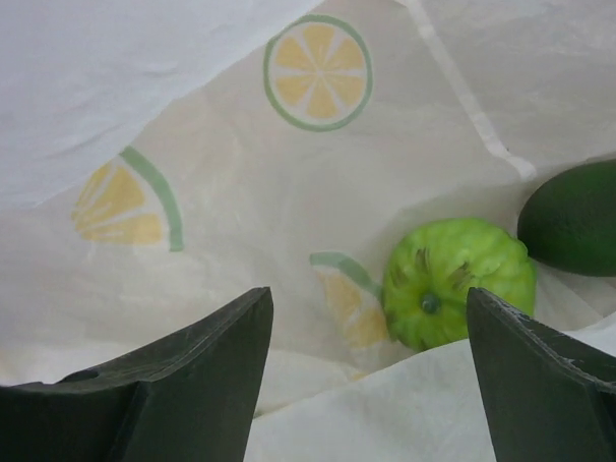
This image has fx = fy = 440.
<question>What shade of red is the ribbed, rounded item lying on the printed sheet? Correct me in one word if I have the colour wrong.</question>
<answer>Green</answer>
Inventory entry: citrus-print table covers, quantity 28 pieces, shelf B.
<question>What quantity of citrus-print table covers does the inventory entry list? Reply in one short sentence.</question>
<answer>The entry lists 28 pieces.</answer>
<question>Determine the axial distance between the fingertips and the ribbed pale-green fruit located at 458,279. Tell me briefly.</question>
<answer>4.2 centimeters forward.</answer>
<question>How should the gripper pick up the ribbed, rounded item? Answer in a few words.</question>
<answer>Grip gently around its sides.</answer>
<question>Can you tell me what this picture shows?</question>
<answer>Two dark gripper fingers reach over a pale sheet printed with citrus slices, where a ribbed light-green item lies beside a smooth dark-green one.</answer>
